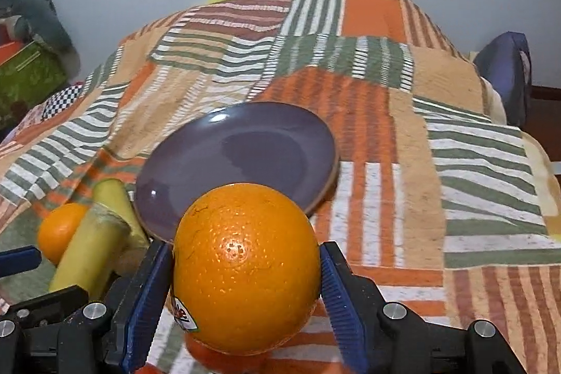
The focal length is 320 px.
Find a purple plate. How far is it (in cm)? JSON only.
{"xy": [281, 147], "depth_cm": 30.6}
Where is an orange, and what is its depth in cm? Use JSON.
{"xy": [246, 275], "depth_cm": 9.4}
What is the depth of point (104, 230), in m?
0.21
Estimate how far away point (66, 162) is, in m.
0.37
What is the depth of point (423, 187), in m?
0.22
